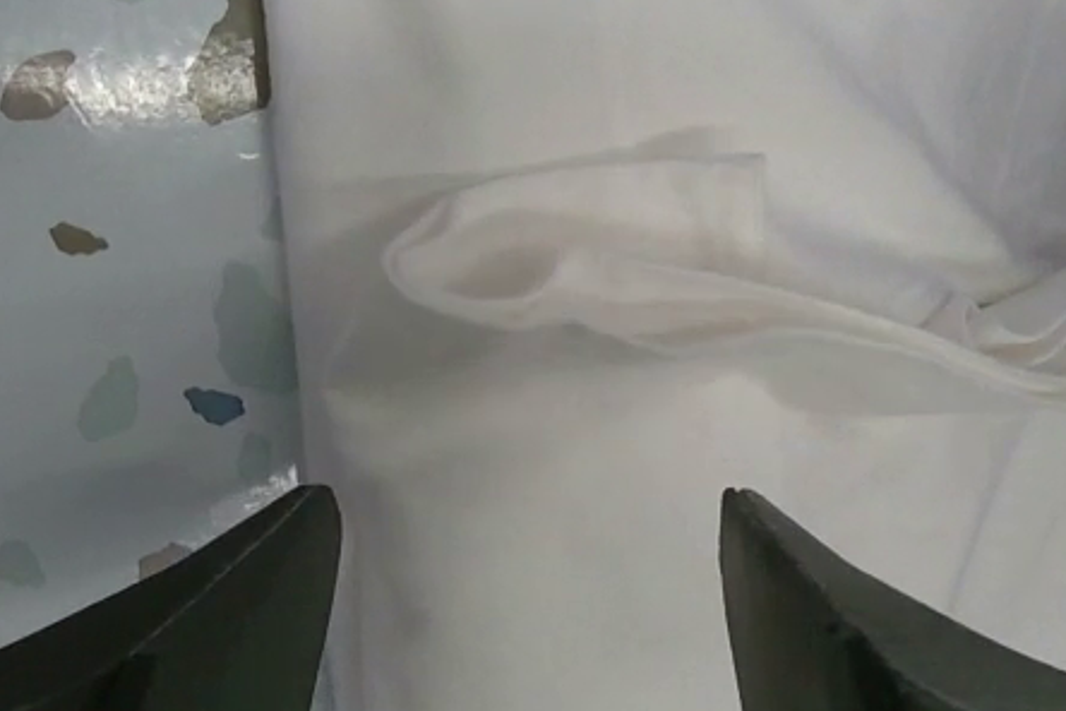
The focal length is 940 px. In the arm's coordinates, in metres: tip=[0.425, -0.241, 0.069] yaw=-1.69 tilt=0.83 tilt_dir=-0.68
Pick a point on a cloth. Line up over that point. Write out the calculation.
Cloth: pixel (692, 78)
Where the gripper would land: (409, 433)
Offset right in the image ≈ 0.074 m
Offset up in the image ≈ 0.075 m
Image right, in the arm's axes = (cos(yaw), sin(yaw)) = (cos(-1.69), sin(-1.69)) = (-0.119, -0.993)
Image up, in the arm's axes = (-sin(yaw), cos(yaw)) = (0.993, -0.119)
Move = offset right * image right + offset up * image up = 0.074 * (-0.119, -0.993) + 0.075 * (0.993, -0.119) = (0.066, -0.082) m
Goal = tip + move = (0.425, -0.241) + (0.066, -0.082) = (0.491, -0.323) m
Length of the move = sqrt(0.066^2 + (-0.082)^2) = 0.105 m
Already lined up (within 0.02 m)? 0.105 >= 0.02, so no
